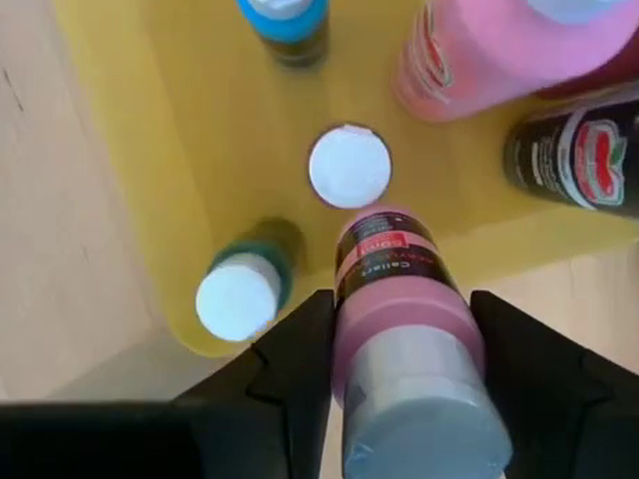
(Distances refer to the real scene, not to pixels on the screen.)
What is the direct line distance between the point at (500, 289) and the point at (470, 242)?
0.035 m
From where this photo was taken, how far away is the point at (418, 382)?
0.069 m
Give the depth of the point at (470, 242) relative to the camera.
0.251 m
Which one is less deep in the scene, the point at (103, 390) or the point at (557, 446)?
the point at (557, 446)
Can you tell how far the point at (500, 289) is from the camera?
0.255 m
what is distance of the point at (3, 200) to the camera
0.258 m
